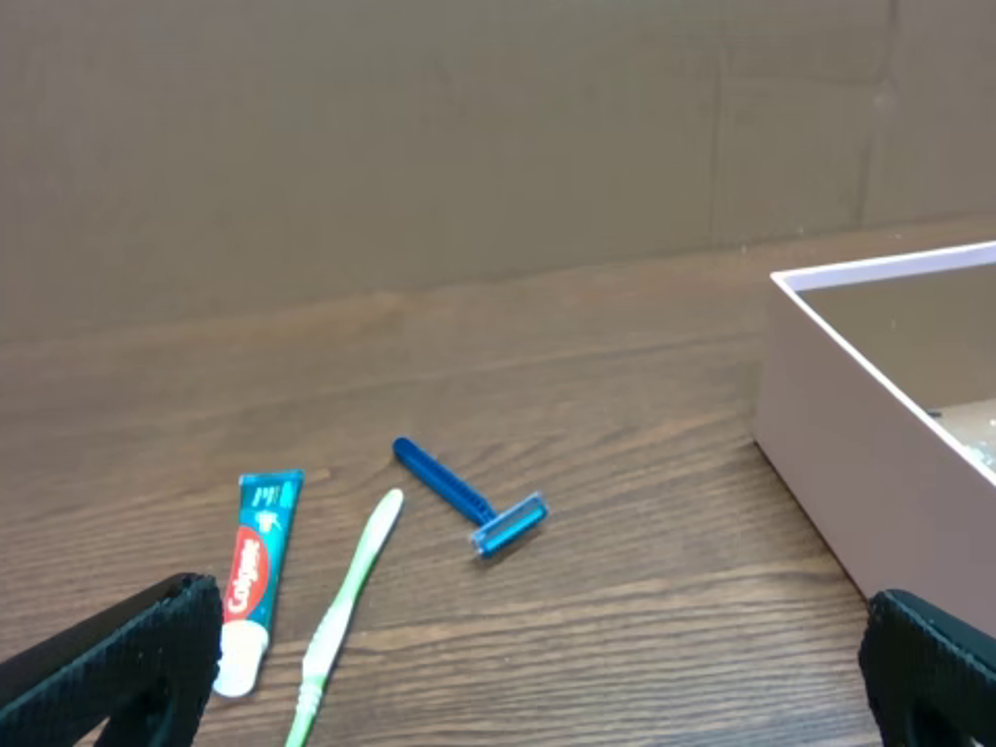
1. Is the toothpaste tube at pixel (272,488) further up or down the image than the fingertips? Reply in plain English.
In the image, the toothpaste tube at pixel (272,488) appears further up.
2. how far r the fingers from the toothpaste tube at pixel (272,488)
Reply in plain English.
The toothpaste tube at pixel (272,488) sits 0.313 metres from the gripper's fingertips.
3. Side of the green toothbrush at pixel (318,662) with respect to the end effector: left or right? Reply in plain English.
To grasp the green toothbrush at pixel (318,662), the jaws have to slide left.
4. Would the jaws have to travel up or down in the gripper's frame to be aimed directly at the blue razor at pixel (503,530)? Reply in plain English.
To aim directly at the blue razor at pixel (503,530), the end effector must shift, in its own frame, down.
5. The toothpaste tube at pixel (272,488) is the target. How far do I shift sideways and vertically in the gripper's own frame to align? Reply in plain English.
The alignment correction needed for the toothpaste tube at pixel (272,488) in the end effector's frame is 0.147 metres left and 0.147 metres down.
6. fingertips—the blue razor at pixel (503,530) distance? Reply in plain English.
Measured from the fingertips, the blue razor at pixel (503,530) is 0.234 metres away.
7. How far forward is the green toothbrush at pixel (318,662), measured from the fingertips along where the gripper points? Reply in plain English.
The approach-axis offset between the TCP and the green toothbrush at pixel (318,662) is 0.128 metres.
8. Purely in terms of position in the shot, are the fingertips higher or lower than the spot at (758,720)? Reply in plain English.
In the shot, the fingertips appear higher than the spot at (758,720).
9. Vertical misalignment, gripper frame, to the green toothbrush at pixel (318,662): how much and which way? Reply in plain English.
In the gripper frame, the vertical correction needed to align with the green toothbrush at pixel (318,662) is 0.159 metres down.
